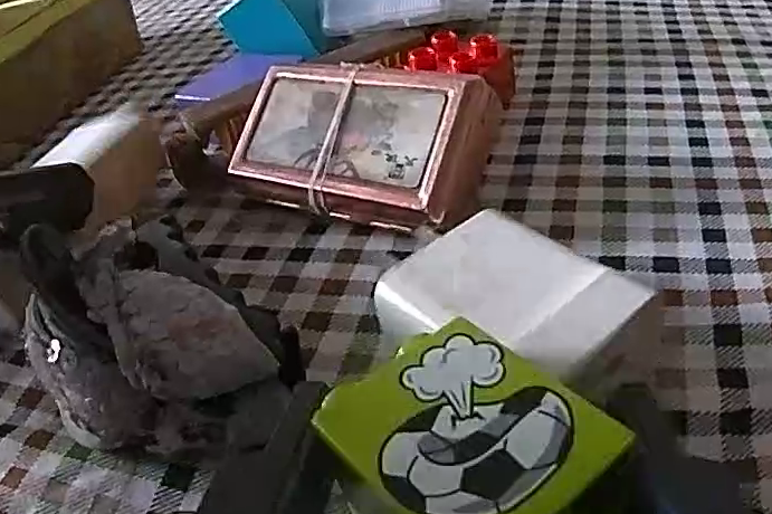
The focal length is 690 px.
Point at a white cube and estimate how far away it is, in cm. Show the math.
Pixel: (517, 302)
Endpoints: (385, 273), (664, 330)
Apparent size = sqrt((664 - 385)**2 + (330 - 273)**2) = 285 px
Real size ~ 5.7 cm
Depth = focal length * real size / apparent size = 690 * 5.7 / 285 = 13.8 cm
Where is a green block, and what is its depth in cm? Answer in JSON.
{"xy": [473, 458], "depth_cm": 8.9}
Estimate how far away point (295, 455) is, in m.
0.089
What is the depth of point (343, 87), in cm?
18.6
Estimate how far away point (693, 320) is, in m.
0.147
